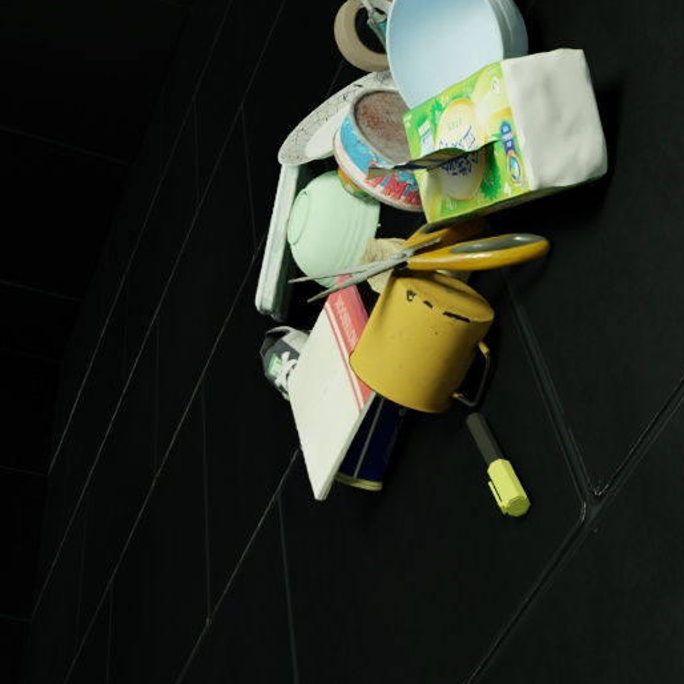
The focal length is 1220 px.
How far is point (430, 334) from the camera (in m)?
0.995
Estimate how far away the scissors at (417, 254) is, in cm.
103.8
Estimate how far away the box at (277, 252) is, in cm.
154.1
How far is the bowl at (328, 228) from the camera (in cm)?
143.2
